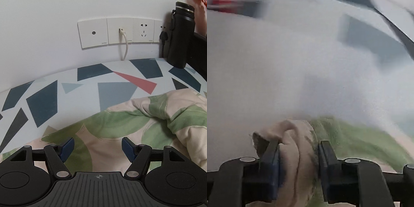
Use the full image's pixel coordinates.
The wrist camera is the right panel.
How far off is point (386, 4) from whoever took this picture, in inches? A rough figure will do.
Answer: 17
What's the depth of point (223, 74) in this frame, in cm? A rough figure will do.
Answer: 23
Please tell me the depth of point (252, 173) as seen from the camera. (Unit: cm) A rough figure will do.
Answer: 10
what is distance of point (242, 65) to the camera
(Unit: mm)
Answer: 242
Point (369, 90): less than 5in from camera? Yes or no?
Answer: No
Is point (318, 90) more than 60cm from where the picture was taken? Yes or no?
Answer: No
